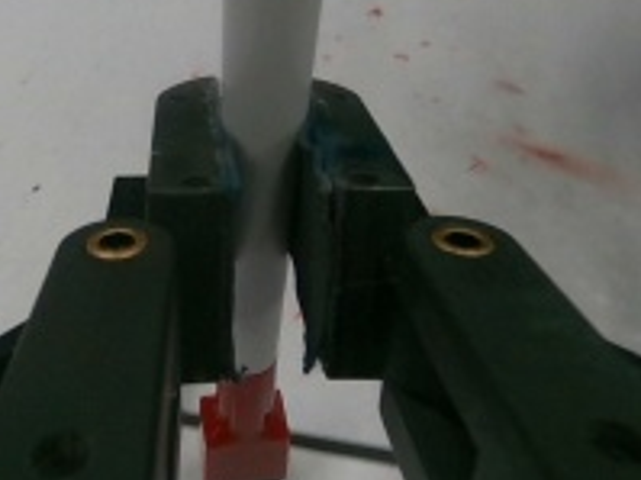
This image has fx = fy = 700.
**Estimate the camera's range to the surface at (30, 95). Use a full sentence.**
The surface at (30, 95) sits 23.0 cm from the camera.

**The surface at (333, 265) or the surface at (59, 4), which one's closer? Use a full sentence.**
The surface at (59, 4) and the surface at (333, 265) differ in depth, and the closer of them is the surface at (333, 265).

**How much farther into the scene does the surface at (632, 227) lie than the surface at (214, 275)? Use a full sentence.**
The surface at (632, 227) is more remote from the camera than the surface at (214, 275) by 11.8 cm.

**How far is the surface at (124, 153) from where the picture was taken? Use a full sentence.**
The estimated depth of the surface at (124, 153) from the camera is 21.3 cm.

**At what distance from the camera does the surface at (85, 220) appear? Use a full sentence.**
The surface at (85, 220) sits 19.6 cm from the camera.

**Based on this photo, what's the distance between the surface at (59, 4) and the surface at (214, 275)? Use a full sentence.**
The estimated distance from the surface at (214, 275) to the surface at (59, 4) is 22.6 cm.

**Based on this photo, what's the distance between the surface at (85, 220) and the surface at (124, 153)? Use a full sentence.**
From the surface at (85, 220) to the surface at (124, 153) it is 2.9 cm.

